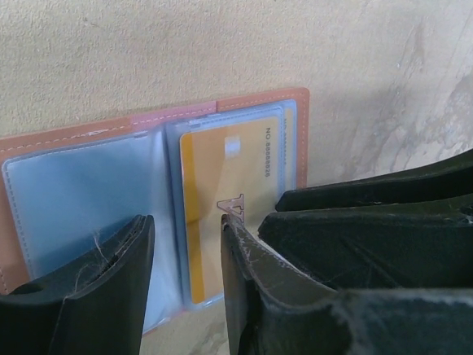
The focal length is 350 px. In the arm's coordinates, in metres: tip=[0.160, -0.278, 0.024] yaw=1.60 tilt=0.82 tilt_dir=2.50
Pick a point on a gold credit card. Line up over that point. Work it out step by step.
Gold credit card: pixel (233, 173)
Spot straight below the gripper: (175, 216)
Error right in the picture: about 0.029 m
Error up in the picture: about 0.016 m
Picture right, in the arm's axes = (cos(yaw), sin(yaw)) = (cos(1.60), sin(1.60)) = (-0.029, 1.000)
Picture up, in the arm's axes = (-sin(yaw), cos(yaw)) = (-1.000, -0.029)
Move = error right * picture right + error up * picture up = 0.029 * (-0.029, 1.000) + 0.016 * (-1.000, -0.029) = (-0.017, 0.029) m
Goal = tip + move = (0.160, -0.278) + (-0.017, 0.029) = (0.143, -0.249) m
Distance to move = sqrt((-0.017)^2 + 0.029^2) = 0.034 m
Already lined up (within 0.02 m)? 0.034 >= 0.02, so no
